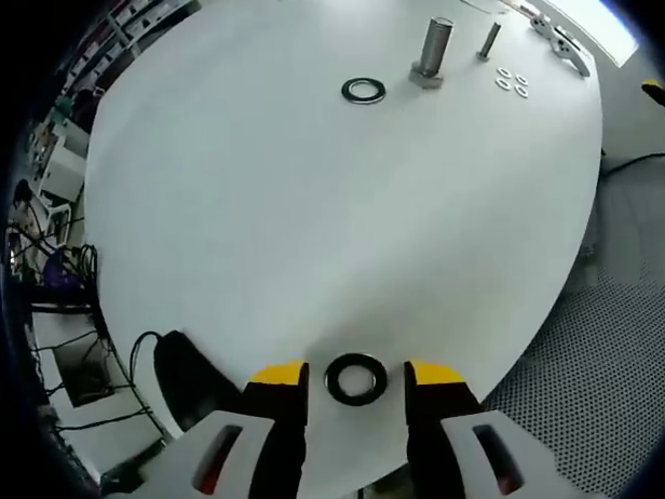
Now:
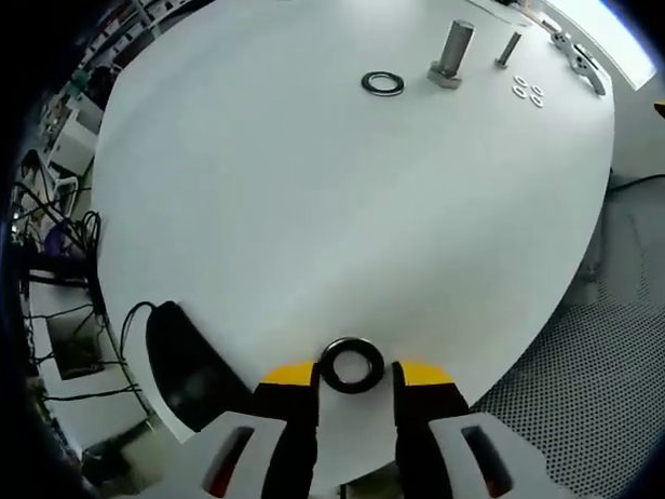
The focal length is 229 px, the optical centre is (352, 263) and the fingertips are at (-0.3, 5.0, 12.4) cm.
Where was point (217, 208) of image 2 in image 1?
[209, 233]
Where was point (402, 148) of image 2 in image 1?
[388, 157]
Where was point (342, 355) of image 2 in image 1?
[346, 370]
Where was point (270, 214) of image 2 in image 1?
[262, 235]
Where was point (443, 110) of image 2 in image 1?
[427, 111]
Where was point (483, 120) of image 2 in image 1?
[468, 118]
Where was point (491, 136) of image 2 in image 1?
[478, 134]
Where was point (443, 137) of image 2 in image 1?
[429, 141]
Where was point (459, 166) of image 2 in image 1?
[448, 170]
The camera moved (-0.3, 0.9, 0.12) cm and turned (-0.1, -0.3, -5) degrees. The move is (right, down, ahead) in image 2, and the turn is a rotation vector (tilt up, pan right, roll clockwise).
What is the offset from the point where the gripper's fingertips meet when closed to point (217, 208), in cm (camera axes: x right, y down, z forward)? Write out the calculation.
In image 1: (209, 233)
Lens distortion: too large to triangulate
Depth ≈ 13.6 cm
Right of the camera ≈ -9.4 cm
Down from the camera ≈ -3.8 cm
Offset = (right, down, depth) - fingertips = (-9.4, -3.8, 13.6) - (-0.3, 5.0, 12.4) = (-9.1, -8.8, 1.2) cm
Between the fingers? no
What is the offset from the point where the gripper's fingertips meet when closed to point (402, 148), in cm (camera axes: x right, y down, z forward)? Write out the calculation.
In image 1: (388, 157)
Lens distortion: too large to triangulate
Depth ≈ 13.8 cm
Right of the camera ≈ 3.3 cm
Down from the camera ≈ -7.7 cm
Offset = (right, down, depth) - fingertips = (3.3, -7.7, 13.8) - (-0.3, 5.0, 12.4) = (3.6, -12.7, 1.4) cm
Between the fingers? no
